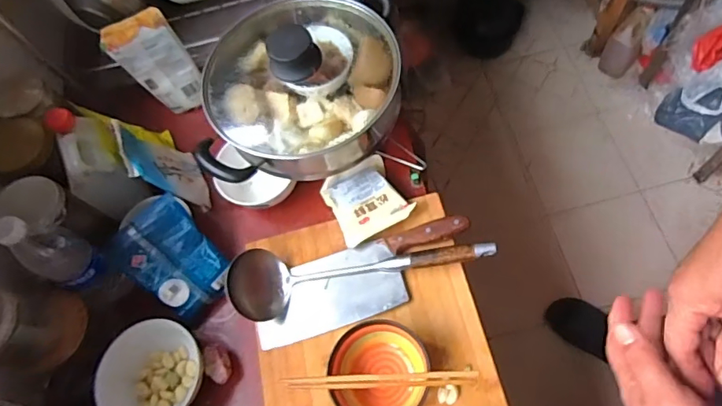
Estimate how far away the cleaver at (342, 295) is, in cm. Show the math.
Opposite edges: (256, 337), (409, 287)
True size ~ 22.6 cm
Apparent size = sqrt((409 - 256)**2 + (337 - 287)**2) = 161 px
Focal length ~ 500 px
Depth = focal length * true size / apparent size = 500 * 22.6 / 161 = 70.2 cm
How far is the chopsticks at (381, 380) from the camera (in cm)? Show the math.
Opposite edges: (285, 383), (479, 377)
True size ~ 22.6 cm
Apparent size = sqrt((479 - 285)**2 + (383 - 377)**2) = 194 px
Depth = focal length * true size / apparent size = 500 * 22.6 / 194 = 58.2 cm
